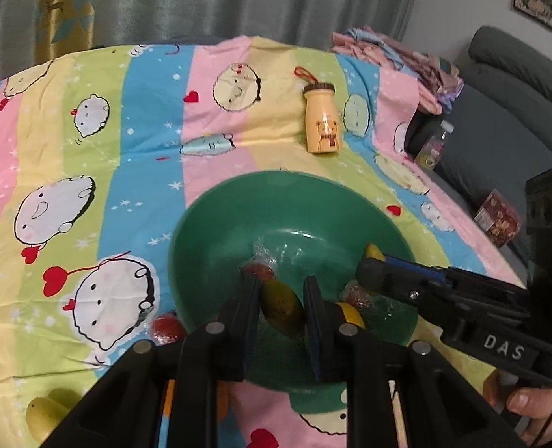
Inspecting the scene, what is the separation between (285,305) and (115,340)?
0.579 ft

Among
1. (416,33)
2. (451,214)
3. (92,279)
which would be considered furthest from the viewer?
(416,33)

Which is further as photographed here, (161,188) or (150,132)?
(150,132)

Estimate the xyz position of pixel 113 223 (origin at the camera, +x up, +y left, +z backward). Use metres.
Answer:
(0.001, 0.208, -0.259)

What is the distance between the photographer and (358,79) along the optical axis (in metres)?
0.49

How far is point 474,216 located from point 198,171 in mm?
654

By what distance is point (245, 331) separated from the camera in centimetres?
8.0

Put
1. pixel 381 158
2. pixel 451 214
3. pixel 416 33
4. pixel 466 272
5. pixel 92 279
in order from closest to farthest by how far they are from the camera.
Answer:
pixel 466 272 → pixel 92 279 → pixel 451 214 → pixel 381 158 → pixel 416 33

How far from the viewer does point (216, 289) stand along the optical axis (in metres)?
0.22

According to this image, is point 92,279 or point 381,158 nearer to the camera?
point 92,279

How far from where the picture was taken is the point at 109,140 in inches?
13.44

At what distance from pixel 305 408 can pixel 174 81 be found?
47.3 centimetres

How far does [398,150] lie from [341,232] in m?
0.50

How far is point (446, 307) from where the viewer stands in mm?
83

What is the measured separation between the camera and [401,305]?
0.554ft

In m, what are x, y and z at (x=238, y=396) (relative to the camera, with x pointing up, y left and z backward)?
(-0.141, 0.032, -0.160)

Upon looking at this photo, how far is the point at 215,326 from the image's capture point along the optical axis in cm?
7.9

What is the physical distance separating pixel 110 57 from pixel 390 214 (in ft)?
1.90

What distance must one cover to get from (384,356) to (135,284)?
0.760 feet

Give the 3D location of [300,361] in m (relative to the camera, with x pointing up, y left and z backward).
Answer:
(-0.100, -0.017, -0.156)

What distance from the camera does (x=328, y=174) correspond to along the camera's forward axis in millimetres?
410

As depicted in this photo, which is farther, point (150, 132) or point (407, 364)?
point (150, 132)

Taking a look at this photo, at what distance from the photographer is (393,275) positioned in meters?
0.12
